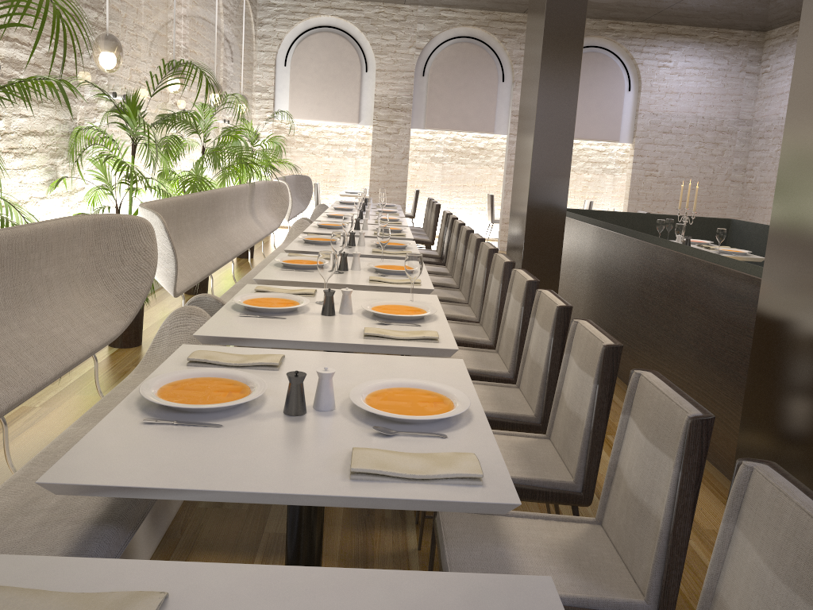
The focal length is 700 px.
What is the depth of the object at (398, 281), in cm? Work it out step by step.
Edges: (368, 278), (421, 283)
Real span ≈ 28.4 cm
Apparent span = √((421 − 368)² + (283 − 278)²) = 53 px
Distance from the camera = focal length × real span ÷ apparent span = 700 × 28.4 ÷ 53 = 375.1 cm
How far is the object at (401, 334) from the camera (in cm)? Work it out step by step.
Edges: (363, 332), (438, 336)
Real span ≈ 28.2 cm
Apparent span = √((438 − 363)² + (336 − 332)²) = 75 px
Distance from the camera = focal length × real span ÷ apparent span = 700 × 28.2 ÷ 75 = 263.2 cm
